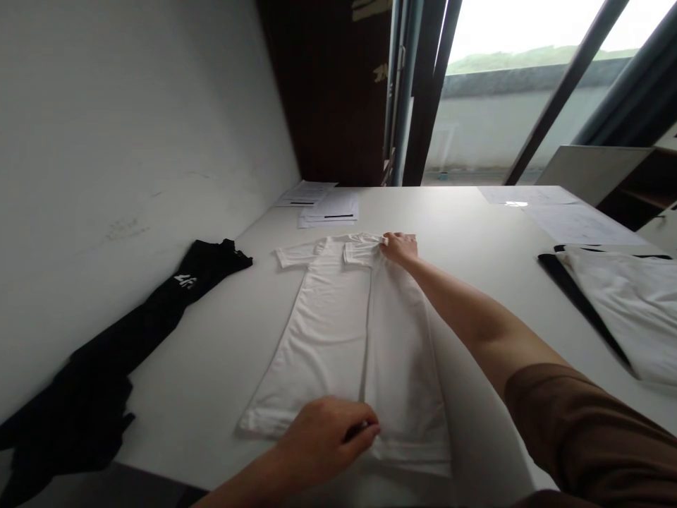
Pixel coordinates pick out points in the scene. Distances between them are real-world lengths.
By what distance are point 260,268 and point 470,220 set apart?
707 millimetres

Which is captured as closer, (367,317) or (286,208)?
(367,317)

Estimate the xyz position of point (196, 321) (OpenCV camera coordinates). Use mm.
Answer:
(-314, 197, 492)

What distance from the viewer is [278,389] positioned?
361 mm

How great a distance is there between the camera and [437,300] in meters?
0.381

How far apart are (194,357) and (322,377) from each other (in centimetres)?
24.8

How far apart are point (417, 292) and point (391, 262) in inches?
4.90

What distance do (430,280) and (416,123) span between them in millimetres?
1848

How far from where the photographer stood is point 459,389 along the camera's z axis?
33.2 centimetres

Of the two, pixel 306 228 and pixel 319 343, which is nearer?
pixel 319 343

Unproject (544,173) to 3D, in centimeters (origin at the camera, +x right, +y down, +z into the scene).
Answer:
(146.9, -75.6, 153.9)

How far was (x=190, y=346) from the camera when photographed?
1.442 feet

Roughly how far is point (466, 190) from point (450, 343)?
35.17 inches

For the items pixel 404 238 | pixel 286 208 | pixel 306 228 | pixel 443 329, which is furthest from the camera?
pixel 286 208

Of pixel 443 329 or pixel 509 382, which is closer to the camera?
pixel 509 382

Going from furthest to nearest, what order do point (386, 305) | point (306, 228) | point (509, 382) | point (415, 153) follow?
point (415, 153)
point (306, 228)
point (386, 305)
point (509, 382)

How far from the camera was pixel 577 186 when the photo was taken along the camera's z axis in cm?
145.9

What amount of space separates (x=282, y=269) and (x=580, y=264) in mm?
704

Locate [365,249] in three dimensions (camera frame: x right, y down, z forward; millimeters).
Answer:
(79, -18, 638)

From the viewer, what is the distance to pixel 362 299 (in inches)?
19.26

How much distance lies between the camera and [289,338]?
432 mm

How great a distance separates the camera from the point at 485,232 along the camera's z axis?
69.0 centimetres

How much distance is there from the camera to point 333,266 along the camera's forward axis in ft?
1.950
